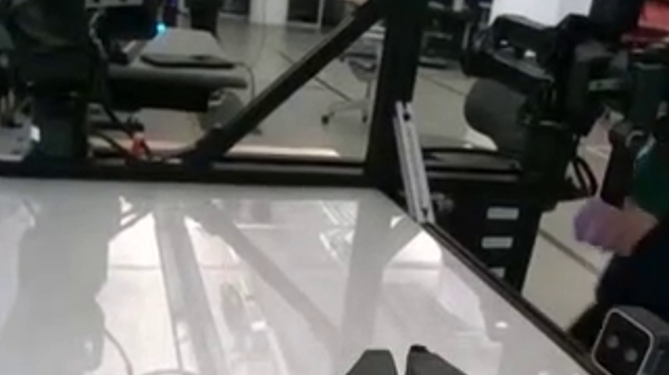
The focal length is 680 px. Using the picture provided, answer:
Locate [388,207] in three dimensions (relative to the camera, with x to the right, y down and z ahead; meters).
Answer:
(0.060, 0.023, 0.757)

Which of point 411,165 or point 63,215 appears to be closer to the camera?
point 63,215

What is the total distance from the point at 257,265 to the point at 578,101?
0.51 meters

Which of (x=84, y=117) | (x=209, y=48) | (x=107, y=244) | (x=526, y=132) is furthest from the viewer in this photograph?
(x=209, y=48)

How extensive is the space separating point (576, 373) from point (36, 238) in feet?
1.42

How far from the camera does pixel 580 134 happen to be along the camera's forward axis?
35.19 inches

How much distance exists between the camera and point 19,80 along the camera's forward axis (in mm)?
670

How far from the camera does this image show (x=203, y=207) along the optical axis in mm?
675

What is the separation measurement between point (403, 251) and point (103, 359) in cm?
31.5

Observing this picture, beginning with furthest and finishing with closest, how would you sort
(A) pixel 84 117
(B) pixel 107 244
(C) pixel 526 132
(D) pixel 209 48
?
(D) pixel 209 48
(C) pixel 526 132
(A) pixel 84 117
(B) pixel 107 244

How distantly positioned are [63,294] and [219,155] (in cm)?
31.4

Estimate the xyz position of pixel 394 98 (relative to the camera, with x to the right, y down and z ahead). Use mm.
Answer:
(70, -101, 800)

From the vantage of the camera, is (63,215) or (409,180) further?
(409,180)

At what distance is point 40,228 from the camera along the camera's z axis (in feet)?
1.88

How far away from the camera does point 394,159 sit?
31.71 inches

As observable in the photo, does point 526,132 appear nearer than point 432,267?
No

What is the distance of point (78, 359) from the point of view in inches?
15.59

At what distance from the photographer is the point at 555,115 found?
0.88 meters

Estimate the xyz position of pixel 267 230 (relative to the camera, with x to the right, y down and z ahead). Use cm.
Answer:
(-6.3, 4.1, 63.5)

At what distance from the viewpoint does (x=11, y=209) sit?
604 millimetres

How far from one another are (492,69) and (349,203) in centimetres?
32.5

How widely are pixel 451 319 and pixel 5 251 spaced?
34.9 cm

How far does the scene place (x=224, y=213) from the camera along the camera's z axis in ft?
2.17
